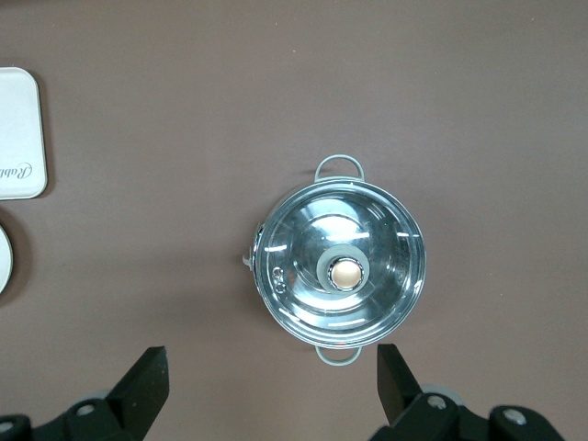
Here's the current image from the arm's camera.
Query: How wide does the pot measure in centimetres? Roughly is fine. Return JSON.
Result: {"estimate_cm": 24}
